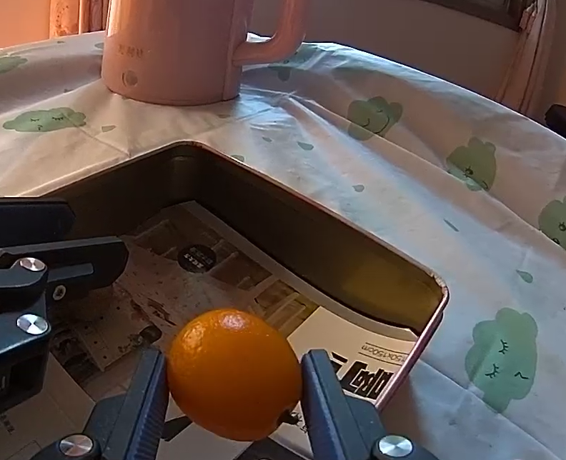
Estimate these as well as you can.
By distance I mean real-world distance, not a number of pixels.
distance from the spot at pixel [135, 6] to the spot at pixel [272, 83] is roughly 157 millimeters
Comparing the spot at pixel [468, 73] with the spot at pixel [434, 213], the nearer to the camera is the spot at pixel [434, 213].
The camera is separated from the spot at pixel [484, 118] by 349 millimeters.
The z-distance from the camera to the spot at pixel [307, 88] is 403 millimeters.
